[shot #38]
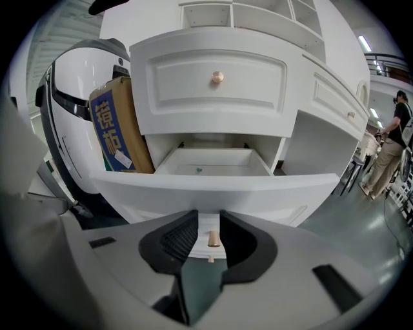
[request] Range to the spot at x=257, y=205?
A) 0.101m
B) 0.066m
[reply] A
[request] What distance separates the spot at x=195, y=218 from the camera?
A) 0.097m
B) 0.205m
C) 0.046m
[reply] A
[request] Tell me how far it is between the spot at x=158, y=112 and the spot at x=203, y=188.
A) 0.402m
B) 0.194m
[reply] B
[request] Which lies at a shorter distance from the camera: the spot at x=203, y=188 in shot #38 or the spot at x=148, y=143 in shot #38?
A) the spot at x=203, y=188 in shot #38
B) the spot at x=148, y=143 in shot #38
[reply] A
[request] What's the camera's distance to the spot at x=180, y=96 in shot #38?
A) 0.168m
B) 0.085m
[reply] A
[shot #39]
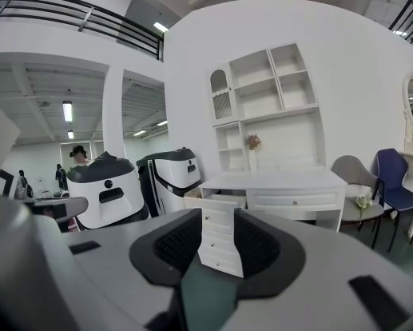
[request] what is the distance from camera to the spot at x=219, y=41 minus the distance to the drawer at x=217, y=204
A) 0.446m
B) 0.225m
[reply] A
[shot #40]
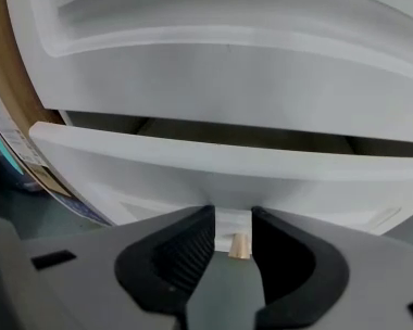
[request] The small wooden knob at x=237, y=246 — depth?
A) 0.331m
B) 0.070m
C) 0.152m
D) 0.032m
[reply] C
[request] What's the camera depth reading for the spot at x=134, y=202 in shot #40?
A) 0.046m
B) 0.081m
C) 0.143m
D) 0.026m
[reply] C
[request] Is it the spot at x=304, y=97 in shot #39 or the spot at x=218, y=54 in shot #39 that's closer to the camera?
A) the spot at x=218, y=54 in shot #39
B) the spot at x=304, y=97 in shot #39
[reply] B
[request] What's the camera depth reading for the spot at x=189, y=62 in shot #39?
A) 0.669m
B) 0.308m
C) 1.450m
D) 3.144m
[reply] C
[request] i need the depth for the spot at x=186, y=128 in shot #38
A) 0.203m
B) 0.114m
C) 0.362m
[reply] A
